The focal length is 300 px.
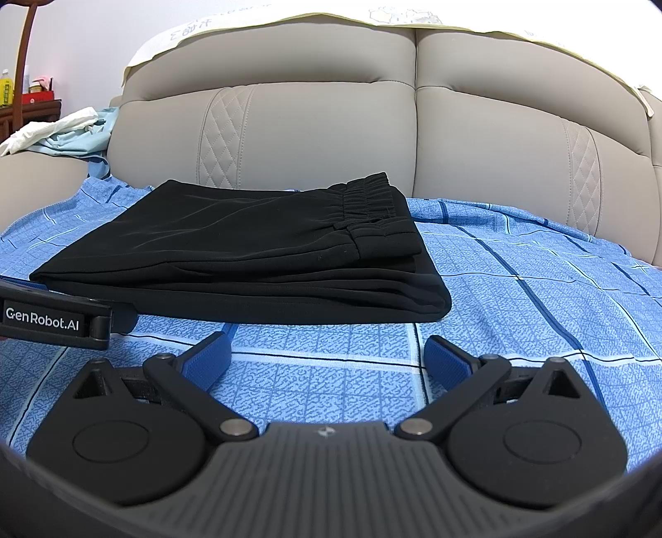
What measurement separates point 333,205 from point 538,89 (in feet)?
1.623

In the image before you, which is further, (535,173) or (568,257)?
(535,173)

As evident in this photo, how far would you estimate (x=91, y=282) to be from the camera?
0.556 ft

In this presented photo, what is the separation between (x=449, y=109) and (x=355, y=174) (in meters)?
0.205

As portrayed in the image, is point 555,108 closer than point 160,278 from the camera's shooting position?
No

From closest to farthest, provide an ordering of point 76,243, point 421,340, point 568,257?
point 421,340 → point 76,243 → point 568,257

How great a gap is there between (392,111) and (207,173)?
0.329 metres

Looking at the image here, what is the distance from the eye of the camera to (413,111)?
47.1 cm

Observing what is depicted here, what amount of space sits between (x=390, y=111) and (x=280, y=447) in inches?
20.33

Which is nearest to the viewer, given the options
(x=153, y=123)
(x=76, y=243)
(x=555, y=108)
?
(x=76, y=243)

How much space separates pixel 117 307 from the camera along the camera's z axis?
0.436 feet

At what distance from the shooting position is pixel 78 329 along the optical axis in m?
0.091

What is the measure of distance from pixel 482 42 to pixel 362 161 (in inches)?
13.78

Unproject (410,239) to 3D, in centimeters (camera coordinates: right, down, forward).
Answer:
(5.4, -1.6, 19.9)

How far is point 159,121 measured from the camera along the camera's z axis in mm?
500

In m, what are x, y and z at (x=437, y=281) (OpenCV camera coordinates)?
(0.067, 0.011, 0.180)

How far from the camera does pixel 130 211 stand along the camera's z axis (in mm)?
294

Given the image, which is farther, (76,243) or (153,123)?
(153,123)

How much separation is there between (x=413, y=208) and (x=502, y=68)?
0.341 metres

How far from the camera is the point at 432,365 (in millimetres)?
133

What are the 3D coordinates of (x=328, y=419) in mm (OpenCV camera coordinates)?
(0, 64, 116)

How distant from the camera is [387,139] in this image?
0.462 m

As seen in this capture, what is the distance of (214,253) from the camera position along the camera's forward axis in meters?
0.183
